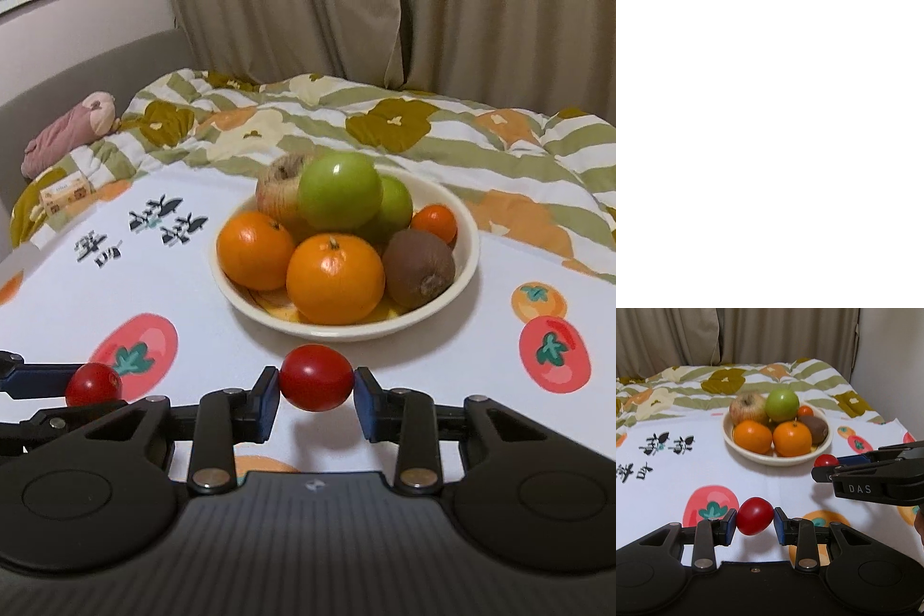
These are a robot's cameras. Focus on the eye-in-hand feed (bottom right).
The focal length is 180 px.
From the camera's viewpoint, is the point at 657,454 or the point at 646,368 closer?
the point at 657,454

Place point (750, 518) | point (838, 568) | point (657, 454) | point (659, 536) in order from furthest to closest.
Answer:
point (657, 454), point (750, 518), point (659, 536), point (838, 568)

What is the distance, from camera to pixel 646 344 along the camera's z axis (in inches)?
35.97

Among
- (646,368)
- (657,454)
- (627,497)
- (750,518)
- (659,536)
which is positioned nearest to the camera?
(659,536)

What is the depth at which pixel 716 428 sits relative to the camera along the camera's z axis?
13.52 inches

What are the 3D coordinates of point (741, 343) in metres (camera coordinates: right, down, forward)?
(-0.189, -0.886, 1.085)

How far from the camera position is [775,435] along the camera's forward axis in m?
0.268

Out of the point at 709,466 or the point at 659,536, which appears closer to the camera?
the point at 659,536

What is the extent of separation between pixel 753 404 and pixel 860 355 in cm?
128.1

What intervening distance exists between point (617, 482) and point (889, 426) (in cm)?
63.4

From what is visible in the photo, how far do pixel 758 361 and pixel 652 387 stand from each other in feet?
2.644

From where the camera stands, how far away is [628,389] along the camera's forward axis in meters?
0.875

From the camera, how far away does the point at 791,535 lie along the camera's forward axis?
4.01 inches

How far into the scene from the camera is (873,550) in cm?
6.3

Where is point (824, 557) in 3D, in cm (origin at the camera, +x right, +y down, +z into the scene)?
(6.6, 11.0, 17.9)

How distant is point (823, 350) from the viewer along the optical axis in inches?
45.99

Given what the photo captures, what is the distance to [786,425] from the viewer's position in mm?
264

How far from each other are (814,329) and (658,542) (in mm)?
1482

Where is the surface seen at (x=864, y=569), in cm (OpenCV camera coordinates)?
(3.7, 4.0, 5.2)

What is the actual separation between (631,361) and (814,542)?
1.739 meters

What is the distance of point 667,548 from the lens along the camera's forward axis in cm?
6.3

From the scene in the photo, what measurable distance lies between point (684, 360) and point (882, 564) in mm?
1514
